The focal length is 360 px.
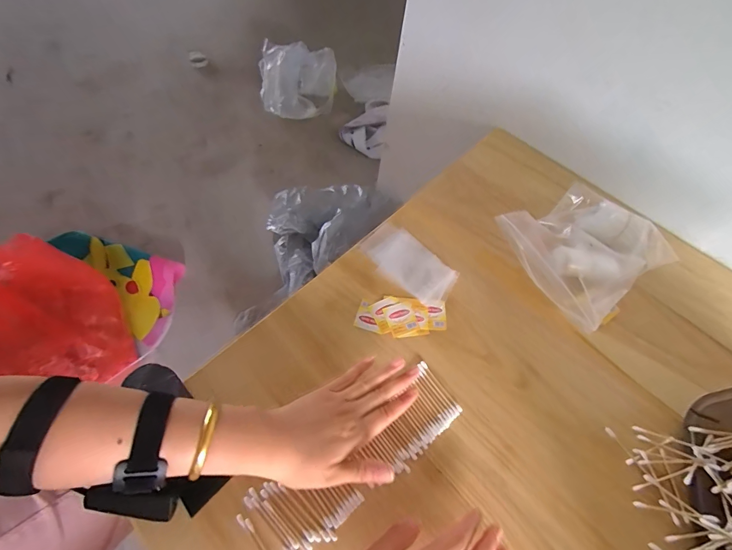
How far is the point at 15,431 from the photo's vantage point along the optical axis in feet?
0.812

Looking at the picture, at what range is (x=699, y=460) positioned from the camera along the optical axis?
0.394 m

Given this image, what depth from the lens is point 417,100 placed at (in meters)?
0.831

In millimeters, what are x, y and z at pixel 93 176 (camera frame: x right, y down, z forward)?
(-880, -317, 1169)

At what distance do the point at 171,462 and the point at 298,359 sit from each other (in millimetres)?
174

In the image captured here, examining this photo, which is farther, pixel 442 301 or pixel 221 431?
pixel 442 301

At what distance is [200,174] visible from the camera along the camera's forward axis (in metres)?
1.310

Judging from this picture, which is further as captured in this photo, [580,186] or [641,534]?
[580,186]

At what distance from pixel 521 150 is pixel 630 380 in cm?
42.5

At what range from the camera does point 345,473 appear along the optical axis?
33.1cm

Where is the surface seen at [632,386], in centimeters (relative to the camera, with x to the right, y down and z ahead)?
(32.6, 13.7, 44.4)

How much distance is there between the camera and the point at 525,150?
2.195 feet

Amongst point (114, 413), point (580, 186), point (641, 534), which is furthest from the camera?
point (580, 186)

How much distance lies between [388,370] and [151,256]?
916 mm

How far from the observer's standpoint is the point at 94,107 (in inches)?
55.29

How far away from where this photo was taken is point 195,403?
1.070ft

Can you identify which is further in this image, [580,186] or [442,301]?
[580,186]

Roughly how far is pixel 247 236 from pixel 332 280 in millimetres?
773

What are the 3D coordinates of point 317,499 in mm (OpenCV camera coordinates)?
(-49, 230, 371)

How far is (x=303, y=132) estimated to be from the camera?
1371 millimetres

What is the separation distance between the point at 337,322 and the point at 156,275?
798 mm

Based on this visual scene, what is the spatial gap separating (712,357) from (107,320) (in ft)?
3.607

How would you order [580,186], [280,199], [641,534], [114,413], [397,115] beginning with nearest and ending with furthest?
[114,413] < [641,534] < [580,186] < [397,115] < [280,199]
